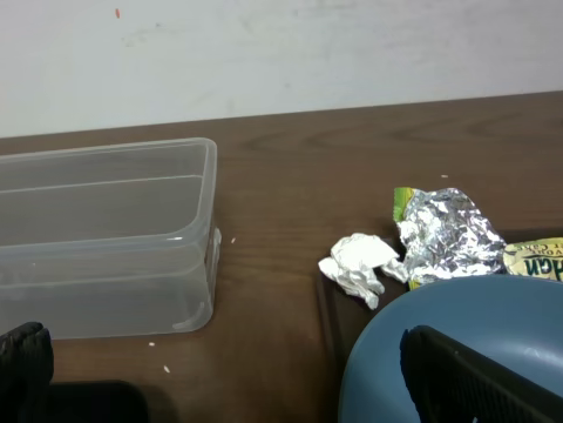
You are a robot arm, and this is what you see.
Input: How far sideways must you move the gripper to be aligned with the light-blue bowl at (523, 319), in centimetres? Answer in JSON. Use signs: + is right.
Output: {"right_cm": 17.5}
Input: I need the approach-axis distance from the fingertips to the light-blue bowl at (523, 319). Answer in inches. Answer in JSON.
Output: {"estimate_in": 4.0}
